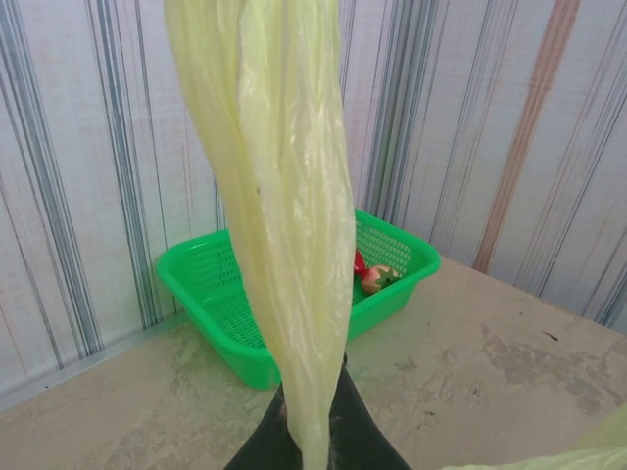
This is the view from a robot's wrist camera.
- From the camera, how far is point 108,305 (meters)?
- 0.507 m.
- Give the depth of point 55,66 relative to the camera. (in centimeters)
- 37.5 cm.
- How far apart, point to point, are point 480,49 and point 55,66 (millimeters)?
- 659 mm.
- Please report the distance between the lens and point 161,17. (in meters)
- 0.430 m.
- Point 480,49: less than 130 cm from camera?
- Yep.
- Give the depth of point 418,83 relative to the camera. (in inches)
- 30.4 in.
